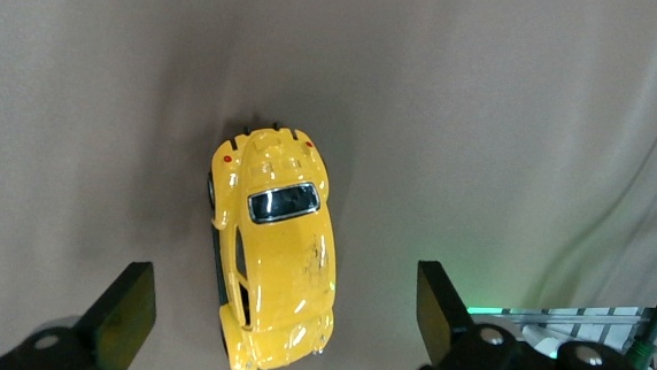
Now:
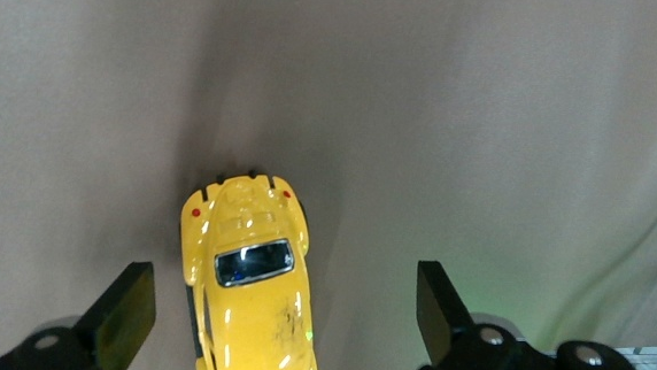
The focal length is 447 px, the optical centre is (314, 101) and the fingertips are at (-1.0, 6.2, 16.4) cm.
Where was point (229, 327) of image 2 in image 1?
[262, 260]
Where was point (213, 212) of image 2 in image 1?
[243, 158]
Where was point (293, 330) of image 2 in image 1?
[320, 265]
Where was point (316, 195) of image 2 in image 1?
[331, 152]
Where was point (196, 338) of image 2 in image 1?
[222, 285]
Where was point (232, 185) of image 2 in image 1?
[259, 136]
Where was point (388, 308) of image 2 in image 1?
[393, 263]
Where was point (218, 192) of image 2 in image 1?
[247, 141]
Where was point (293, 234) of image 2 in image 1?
[317, 180]
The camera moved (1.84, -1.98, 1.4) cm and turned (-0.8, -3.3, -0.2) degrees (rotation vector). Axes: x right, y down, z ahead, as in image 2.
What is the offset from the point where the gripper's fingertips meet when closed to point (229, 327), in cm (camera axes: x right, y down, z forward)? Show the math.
Same point in image 1: (262, 260)
Lens distortion: small
Corrected for the turn = (262, 260) rotated by (0.8, 3.3, 0.2) degrees = (288, 252)
Shift in y = 252 - 327 = -75 px
Pixels from centre = 252 - 101 = 151 px
Depth = (focal length * move down - pixels from centre * move ahead) / shift = (447 * (-1.98) - 151 * 1.4) / (-75) = (-885.06 - 211.4) / (-75) = -1096.46 / (-75) = 14.6 cm
Right of the camera = (x - centre x) * depth / focal length = (229 - 314) * 14.6 / 447 = -2.8 cm
Down from the camera = (y - centre y) * depth / focal length = (327 - 101) * 14.6 / 447 = 7.4 cm
Offset = (right, down, depth) - fingertips = (-2.8, 7.4, 14.6) - (-1.0, 6.2, 16.4) = (-1.8, 1.2, -1.8) cm
Between the fingers? maybe
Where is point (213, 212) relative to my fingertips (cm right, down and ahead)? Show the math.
Same point in image 1: (243, 158)
Lens distortion: small
Corrected for the turn = (243, 158) rotated by (0.8, 3.3, 0.2) degrees = (269, 151)
Shift in y = 151 - 212 = -61 px
Pixels from centre = 151 - 101 = 50 px
Depth = (focal length * move down - pixels from centre * move ahead) / shift = (447 * (-1.98) - 50 * 1.4) / (-61) = (-885.06 - 70) / (-61) = -955.06 / (-61) = 15.7 cm
Right of the camera = (x - centre x) * depth / focal length = (213 - 314) * 15.7 / 447 = -3.5 cm
Down from the camera = (y - centre y) * depth / focal length = (212 - 101) * 15.7 / 447 = 3.9 cm
Offset = (right, down, depth) - fingertips = (-3.5, 3.9, 15.7) - (-1.0, 6.2, 16.4) = (-2.5, -2.3, -0.7) cm
Between the fingers? no
